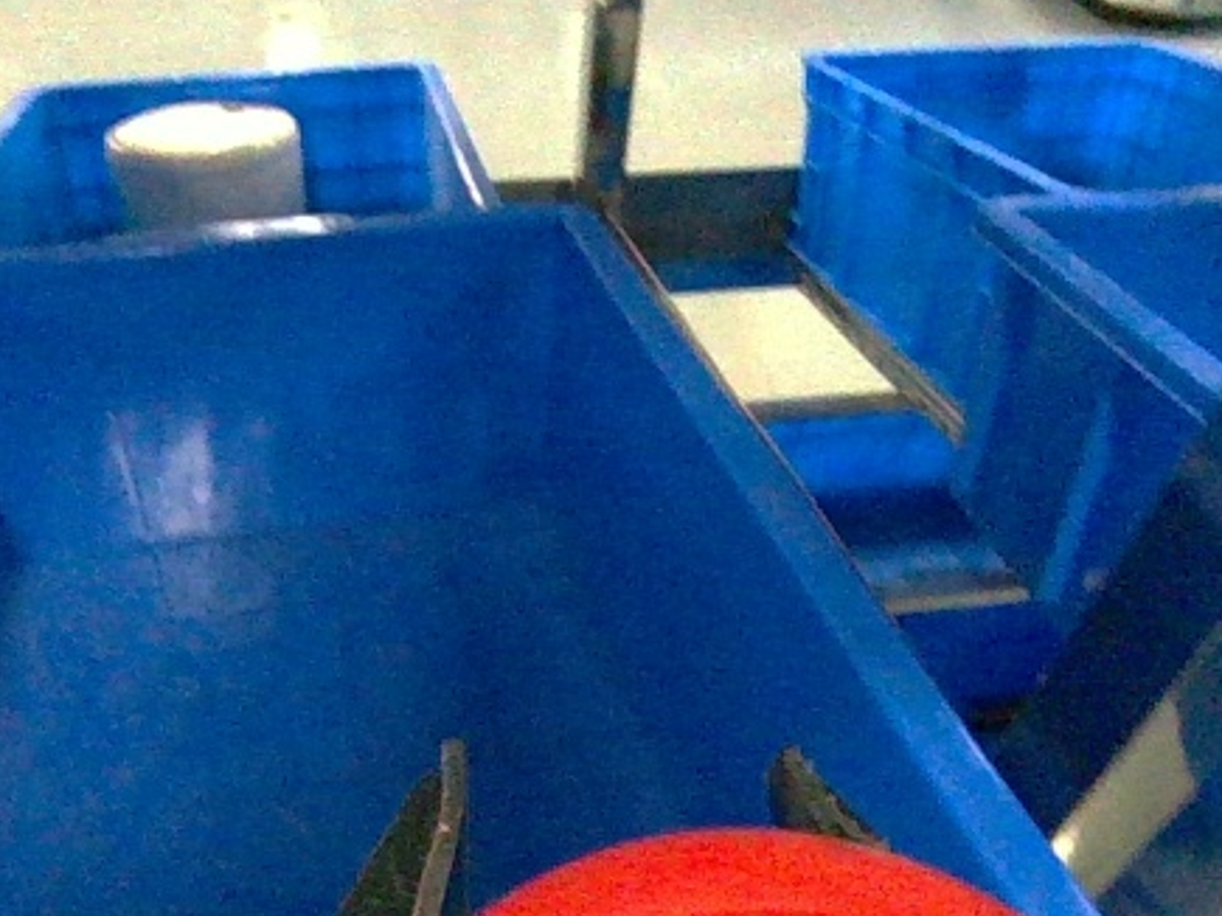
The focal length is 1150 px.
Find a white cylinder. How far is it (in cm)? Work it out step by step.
Location: (200, 158)
Endpoints: (112, 173), (303, 154)
Apparent size = √((303 − 112)² + (173 − 154)²) = 192 px
Physical size ≈ 13.7 cm
Distance = focal length × physical size / apparent size = 1150 × 13.7 / 192 = 82.1 cm
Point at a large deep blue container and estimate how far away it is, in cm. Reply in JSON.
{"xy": [12, 712], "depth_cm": 52.7}
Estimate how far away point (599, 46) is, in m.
0.863
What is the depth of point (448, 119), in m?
0.778
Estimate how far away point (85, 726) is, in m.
0.520
